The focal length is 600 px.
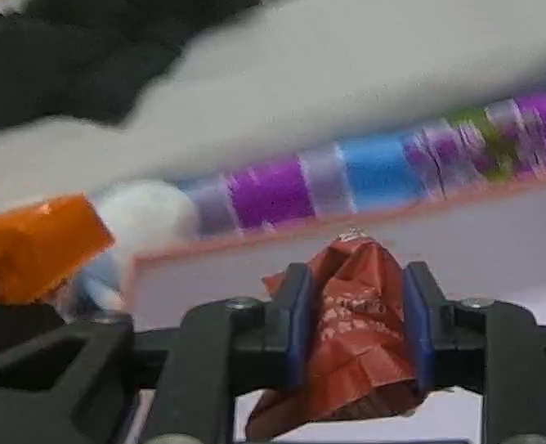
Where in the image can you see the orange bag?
[16, 248]

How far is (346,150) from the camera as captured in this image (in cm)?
59.7

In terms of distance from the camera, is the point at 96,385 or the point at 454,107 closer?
the point at 96,385

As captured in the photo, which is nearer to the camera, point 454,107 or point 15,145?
point 454,107

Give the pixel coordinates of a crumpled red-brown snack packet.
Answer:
[360, 338]

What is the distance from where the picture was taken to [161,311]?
1.543 ft

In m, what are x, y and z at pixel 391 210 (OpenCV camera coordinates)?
(0.085, -0.008, 0.432)

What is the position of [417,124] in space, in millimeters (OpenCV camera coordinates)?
(162, -109, 664)

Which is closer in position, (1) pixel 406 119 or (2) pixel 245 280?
(2) pixel 245 280

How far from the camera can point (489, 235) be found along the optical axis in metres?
0.445

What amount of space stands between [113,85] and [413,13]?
0.439 m

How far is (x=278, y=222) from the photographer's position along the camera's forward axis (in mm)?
618

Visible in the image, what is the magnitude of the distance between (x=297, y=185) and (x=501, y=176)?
209 mm

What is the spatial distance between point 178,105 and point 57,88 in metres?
0.187

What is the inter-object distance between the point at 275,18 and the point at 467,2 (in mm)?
304

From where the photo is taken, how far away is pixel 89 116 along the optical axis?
787 mm

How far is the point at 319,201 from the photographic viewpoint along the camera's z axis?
23.99 inches

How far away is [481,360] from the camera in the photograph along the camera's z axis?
92 millimetres

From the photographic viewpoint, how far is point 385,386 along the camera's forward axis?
0.103 meters
